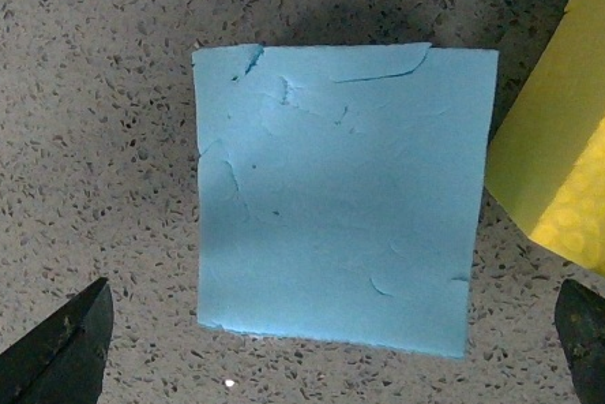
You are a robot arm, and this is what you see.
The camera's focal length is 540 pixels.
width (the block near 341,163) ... 5.2cm
